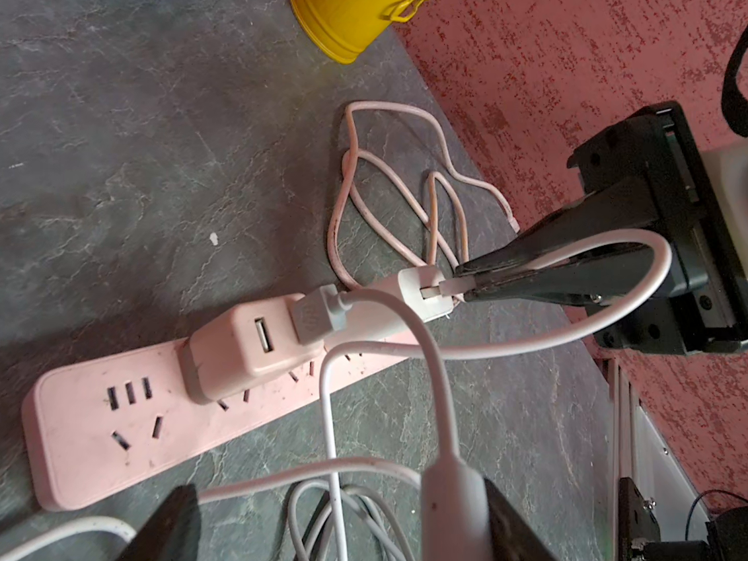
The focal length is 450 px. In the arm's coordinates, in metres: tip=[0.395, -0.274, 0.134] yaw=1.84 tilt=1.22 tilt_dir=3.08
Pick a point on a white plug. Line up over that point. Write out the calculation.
White plug: pixel (246, 348)
Spot straight below the gripper: (332, 502)
Error right in the picture ≈ 0.003 m
Error up in the picture ≈ 0.051 m
Picture right, in the arm's axes = (cos(yaw), sin(yaw)) = (cos(1.84), sin(1.84)) = (-0.266, 0.964)
Picture up, in the arm's axes = (-sin(yaw), cos(yaw)) = (-0.964, -0.266)
Move = error right × picture right + error up × picture up = 0.003 × (-0.266, 0.964) + 0.051 × (-0.964, -0.266) = (-0.050, -0.011) m
Goal = tip + move = (0.395, -0.274) + (-0.050, -0.011) = (0.345, -0.285) m
Length of the move = √((-0.050)² + (-0.011)²) = 0.051 m
Lined up to begin with (within 0.02 m)? 0.051 ≥ 0.02, so no
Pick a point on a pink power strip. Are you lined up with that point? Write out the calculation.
Pink power strip: pixel (113, 423)
Spot straight below the gripper: (332, 502)
Error right in the picture ≈ -0.022 m
Error up in the picture ≈ 0.033 m
Picture right, in the arm's axes = (cos(yaw), sin(yaw)) = (cos(1.84), sin(1.84)) = (-0.266, 0.964)
Picture up, in the arm's axes = (-sin(yaw), cos(yaw)) = (-0.964, -0.266)
Move = error right × picture right + error up × picture up = -0.022 × (-0.266, 0.964) + 0.033 × (-0.964, -0.266) = (-0.026, -0.030) m
Goal = tip + move = (0.395, -0.274) + (-0.026, -0.030) = (0.369, -0.304) m
Length of the move = √((-0.026)² + (-0.030)²) = 0.040 m
Lined up (within 0.02 m)? 0.040 ≥ 0.02, so no
